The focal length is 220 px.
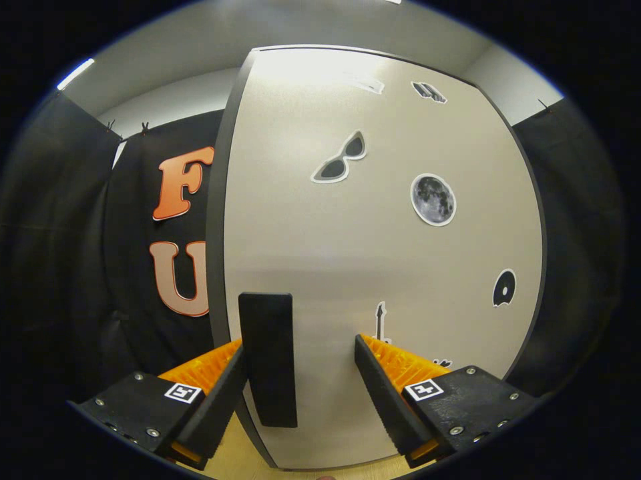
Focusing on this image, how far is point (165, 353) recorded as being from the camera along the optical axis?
2.334ft

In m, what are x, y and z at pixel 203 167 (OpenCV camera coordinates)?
(-0.497, -0.365, 0.798)

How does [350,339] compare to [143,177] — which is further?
[143,177]

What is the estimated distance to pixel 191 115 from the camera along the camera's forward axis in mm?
854

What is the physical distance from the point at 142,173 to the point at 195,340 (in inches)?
38.35

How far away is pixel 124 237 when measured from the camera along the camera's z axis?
2.429 feet

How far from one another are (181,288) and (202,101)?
1.18 metres

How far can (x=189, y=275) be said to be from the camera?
75.7 cm

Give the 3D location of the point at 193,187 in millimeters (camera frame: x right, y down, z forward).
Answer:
(-531, -261, 788)

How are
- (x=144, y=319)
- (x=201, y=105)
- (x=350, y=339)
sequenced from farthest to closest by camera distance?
1. (x=201, y=105)
2. (x=144, y=319)
3. (x=350, y=339)

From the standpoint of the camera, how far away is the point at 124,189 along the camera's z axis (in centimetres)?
75.9

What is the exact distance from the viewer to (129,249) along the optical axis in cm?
74.3

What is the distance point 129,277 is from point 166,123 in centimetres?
98.3

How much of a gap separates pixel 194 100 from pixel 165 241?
99.8 cm

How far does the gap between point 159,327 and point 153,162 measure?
3.070 ft

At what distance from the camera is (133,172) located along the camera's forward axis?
778 mm

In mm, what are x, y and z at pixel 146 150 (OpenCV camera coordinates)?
(-924, -579, 801)

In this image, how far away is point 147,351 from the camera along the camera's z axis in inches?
26.98

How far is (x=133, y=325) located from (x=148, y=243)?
0.48 metres

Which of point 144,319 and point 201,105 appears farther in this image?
point 201,105

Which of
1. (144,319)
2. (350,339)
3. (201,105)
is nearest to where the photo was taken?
(350,339)

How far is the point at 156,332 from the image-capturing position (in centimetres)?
72.3
